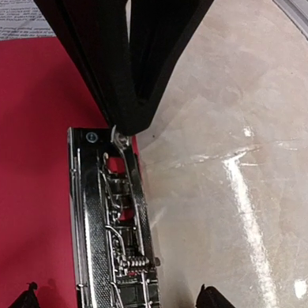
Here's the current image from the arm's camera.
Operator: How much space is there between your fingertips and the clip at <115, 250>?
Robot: 2.2 cm
